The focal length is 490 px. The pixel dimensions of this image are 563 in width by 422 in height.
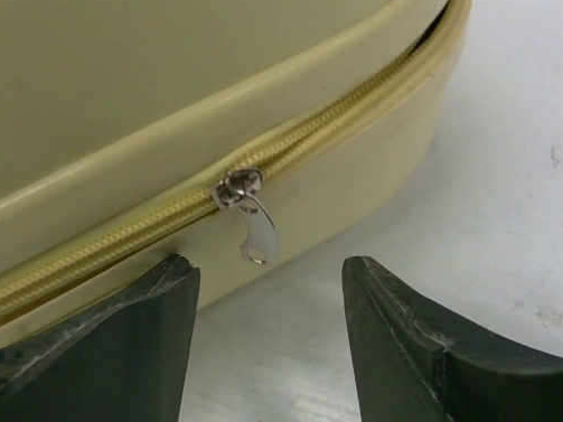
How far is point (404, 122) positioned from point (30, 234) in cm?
12.4

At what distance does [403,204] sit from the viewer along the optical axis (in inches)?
10.00

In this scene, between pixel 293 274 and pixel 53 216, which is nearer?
pixel 53 216

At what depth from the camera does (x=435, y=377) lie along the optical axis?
0.225ft

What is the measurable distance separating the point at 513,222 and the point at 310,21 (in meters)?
0.17

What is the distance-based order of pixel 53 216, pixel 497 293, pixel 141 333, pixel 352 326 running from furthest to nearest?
1. pixel 497 293
2. pixel 352 326
3. pixel 53 216
4. pixel 141 333

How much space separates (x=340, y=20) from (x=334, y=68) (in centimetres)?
1.2

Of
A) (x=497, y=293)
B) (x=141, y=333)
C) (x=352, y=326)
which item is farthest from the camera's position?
(x=497, y=293)

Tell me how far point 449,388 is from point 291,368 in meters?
0.17

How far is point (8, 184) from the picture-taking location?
0.350 ft

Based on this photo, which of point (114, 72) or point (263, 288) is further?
point (263, 288)

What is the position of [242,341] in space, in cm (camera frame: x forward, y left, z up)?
(23.0, 1.8, -6.2)

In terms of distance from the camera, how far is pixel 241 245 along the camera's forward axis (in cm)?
16.8

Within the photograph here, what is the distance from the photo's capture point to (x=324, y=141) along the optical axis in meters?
0.14

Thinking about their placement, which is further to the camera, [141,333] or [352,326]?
[352,326]

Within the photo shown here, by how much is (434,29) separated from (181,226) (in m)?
0.10

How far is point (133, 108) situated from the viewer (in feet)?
0.37

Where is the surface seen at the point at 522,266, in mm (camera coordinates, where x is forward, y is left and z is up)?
(227, -113, -26)

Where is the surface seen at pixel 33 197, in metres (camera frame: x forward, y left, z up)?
(0.109, 0.056, 0.003)

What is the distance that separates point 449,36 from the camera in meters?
0.16

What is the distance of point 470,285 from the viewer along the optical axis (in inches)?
8.91

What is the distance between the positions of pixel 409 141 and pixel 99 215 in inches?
4.88

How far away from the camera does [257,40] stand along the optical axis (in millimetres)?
119
